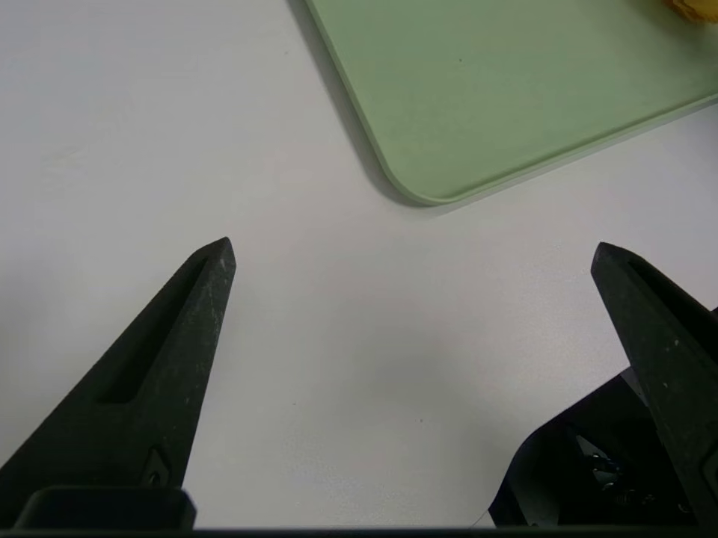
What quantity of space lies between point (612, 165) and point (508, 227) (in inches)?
4.17

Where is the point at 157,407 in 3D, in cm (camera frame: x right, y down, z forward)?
(-3.3, 2.3, 8.0)

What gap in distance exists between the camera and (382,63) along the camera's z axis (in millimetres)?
294

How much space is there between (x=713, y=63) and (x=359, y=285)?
14.42 inches

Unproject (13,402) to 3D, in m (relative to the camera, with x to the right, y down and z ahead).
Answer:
(-0.147, 0.057, 0.209)

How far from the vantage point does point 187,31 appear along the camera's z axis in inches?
10.41

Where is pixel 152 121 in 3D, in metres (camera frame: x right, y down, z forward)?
(-0.105, -0.076, 0.249)

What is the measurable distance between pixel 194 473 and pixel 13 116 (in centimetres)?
18.8

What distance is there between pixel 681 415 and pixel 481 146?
24.2 cm

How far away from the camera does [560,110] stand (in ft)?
1.083

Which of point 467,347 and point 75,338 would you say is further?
point 467,347

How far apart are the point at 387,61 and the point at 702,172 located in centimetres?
26.4

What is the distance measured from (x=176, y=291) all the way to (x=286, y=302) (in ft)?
0.496

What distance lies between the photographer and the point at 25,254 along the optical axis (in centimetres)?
22.1

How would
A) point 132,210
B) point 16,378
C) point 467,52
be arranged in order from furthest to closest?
point 467,52
point 132,210
point 16,378

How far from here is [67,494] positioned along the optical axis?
6.1 cm

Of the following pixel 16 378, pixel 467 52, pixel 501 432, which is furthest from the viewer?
pixel 467 52

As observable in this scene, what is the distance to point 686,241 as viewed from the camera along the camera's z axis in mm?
343

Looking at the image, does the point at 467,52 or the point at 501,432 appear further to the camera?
the point at 467,52

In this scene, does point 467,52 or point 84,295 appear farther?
point 467,52

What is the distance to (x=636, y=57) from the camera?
362 mm

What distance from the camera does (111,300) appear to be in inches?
8.96

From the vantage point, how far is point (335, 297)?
0.259 meters
